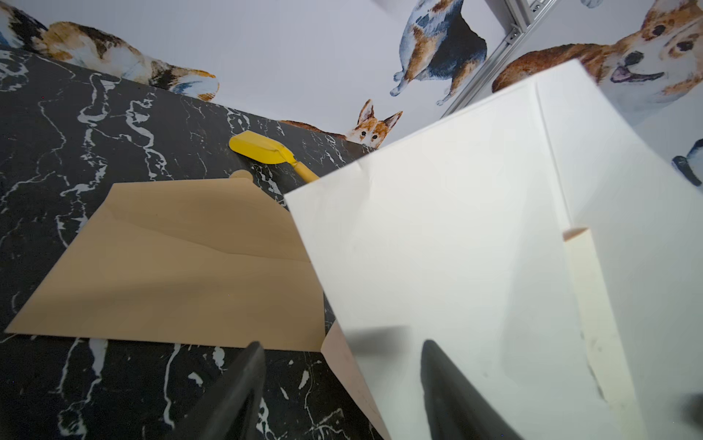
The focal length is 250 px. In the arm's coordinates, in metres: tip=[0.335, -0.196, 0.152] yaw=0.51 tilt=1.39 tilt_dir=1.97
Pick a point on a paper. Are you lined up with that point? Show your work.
Paper: at (435, 217)
Going straight down, the gripper lands at: (344, 353)
Error right in the picture ≈ 0.012 m
Error up in the picture ≈ 0.033 m
Picture right, in the arm's axes = (cos(yaw), sin(yaw)) = (cos(0.51), sin(0.51)) = (0.873, 0.488)
Picture up, in the arm's axes = (-sin(yaw), cos(yaw)) = (-0.488, 0.873)
Move = error right × picture right + error up × picture up = 0.012 × (0.873, 0.488) + 0.033 × (-0.488, 0.873) = (-0.006, 0.035) m
Goal = tip + move = (0.335, -0.196) + (-0.006, 0.035) = (0.329, -0.161) m
Length of the move = √((-0.006)² + 0.035²) = 0.036 m
Lined up (within 0.02 m)? 0.036 ≥ 0.02, so no
